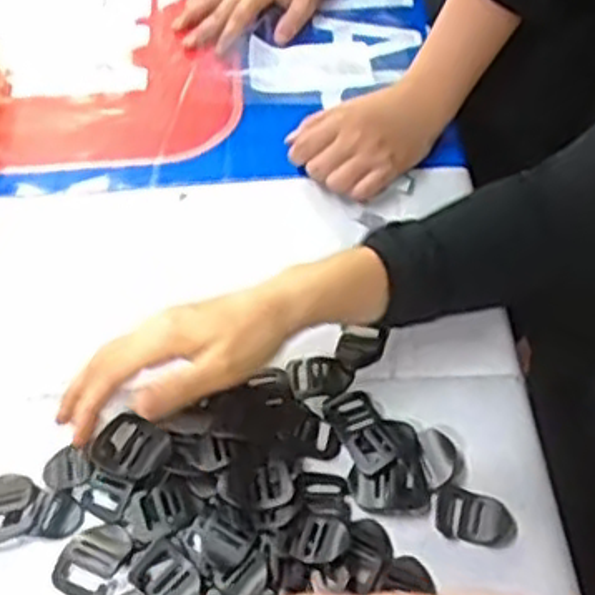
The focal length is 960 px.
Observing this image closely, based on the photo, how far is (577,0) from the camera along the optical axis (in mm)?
625

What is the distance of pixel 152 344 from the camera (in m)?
0.552

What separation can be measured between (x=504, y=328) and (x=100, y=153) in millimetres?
342

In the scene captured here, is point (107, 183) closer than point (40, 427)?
No

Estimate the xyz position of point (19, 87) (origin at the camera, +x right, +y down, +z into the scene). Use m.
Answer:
(-0.236, -0.179, 0.822)

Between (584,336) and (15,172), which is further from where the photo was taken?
(15,172)

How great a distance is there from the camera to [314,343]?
62.7cm

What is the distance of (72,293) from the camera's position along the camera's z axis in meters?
0.692

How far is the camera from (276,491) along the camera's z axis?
0.560m

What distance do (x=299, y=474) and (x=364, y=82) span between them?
0.358 meters

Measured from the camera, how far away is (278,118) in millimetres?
771

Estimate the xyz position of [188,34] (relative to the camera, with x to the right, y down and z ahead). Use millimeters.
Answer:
(-93, -225, 824)

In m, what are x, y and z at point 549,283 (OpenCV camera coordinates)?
(0.167, -0.009, 0.633)

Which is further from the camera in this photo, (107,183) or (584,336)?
(107,183)

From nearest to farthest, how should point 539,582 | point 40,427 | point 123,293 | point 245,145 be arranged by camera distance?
1. point 539,582
2. point 40,427
3. point 123,293
4. point 245,145

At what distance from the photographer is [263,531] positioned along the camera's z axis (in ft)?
1.798

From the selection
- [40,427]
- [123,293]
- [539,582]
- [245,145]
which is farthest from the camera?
[245,145]

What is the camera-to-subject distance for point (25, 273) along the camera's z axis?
70.5 cm

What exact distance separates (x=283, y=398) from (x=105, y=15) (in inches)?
17.57

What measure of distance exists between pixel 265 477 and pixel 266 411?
4.8 centimetres

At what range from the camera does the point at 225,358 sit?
1.761ft

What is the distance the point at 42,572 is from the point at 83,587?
2.7 centimetres

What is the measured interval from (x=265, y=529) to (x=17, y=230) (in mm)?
318
